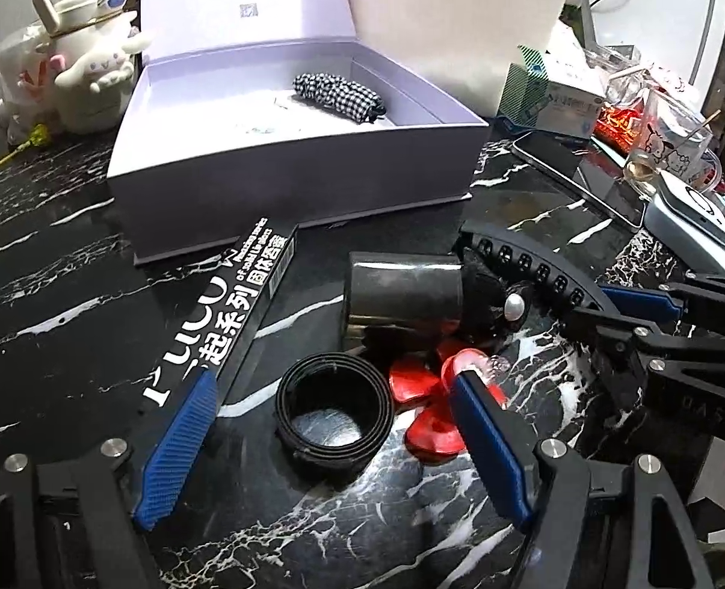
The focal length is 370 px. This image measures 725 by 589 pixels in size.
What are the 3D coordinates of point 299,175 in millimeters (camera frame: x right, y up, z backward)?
(-32, 62, -184)

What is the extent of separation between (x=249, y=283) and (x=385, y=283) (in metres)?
0.062

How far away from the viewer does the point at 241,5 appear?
0.273 metres

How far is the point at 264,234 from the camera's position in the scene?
0.581ft

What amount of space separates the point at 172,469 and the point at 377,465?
81 millimetres

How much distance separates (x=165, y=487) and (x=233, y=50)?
0.363 m

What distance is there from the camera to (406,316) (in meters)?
0.133

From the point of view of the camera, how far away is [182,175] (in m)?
0.154

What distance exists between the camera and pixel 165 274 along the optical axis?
0.584 feet

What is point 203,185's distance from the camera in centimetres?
16.3

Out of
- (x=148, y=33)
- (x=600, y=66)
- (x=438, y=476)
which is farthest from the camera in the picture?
(x=600, y=66)

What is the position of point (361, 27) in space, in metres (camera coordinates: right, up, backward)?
(0.005, 0.283, -0.320)

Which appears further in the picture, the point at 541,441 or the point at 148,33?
the point at 148,33

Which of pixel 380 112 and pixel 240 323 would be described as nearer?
pixel 240 323

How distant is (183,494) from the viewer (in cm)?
11.3

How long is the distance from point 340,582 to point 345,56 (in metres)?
0.425

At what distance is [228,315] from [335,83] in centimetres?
25.9

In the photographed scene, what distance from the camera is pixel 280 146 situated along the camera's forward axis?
165 millimetres

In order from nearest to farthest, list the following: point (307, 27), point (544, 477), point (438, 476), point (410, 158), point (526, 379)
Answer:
point (544, 477)
point (438, 476)
point (526, 379)
point (410, 158)
point (307, 27)

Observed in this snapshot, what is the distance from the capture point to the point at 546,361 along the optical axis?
0.170 m

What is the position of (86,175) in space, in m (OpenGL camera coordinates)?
(-0.226, 0.097, -0.231)

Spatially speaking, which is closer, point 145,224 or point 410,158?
point 145,224

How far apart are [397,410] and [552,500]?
91mm
